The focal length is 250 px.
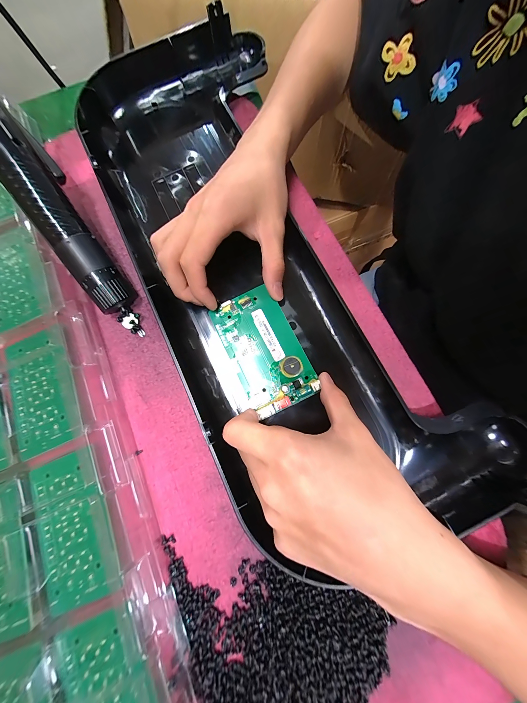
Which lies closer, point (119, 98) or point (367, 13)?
point (367, 13)

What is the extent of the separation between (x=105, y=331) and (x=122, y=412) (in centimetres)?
7.9

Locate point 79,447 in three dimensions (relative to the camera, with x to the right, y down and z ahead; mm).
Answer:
(-151, 79, 209)

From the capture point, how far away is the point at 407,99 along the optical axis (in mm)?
241

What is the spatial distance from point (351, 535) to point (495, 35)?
0.34 metres

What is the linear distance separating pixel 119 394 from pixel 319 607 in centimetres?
22.2

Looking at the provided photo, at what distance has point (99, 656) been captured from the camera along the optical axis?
175mm

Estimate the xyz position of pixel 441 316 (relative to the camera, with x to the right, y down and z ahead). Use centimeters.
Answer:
(21.5, -4.2, 30.8)

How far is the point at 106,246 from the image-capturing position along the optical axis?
0.849 ft

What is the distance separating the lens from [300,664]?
6.55 inches

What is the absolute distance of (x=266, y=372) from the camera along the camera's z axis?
21.5 centimetres

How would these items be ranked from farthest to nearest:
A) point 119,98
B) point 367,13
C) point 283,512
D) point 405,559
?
point 119,98
point 367,13
point 283,512
point 405,559

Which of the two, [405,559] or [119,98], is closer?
[405,559]

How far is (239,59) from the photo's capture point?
0.28 metres

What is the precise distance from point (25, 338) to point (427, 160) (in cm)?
41.4

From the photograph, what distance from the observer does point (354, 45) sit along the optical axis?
0.25 metres

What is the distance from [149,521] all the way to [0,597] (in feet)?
0.38

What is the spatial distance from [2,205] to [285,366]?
33.1 centimetres

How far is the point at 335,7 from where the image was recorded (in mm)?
241

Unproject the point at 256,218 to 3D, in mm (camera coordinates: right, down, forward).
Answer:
(-5, -105, 200)

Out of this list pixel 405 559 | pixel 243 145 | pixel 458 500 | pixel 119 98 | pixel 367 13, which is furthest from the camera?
pixel 119 98

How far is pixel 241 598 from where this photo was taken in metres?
0.19

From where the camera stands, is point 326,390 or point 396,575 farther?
point 326,390
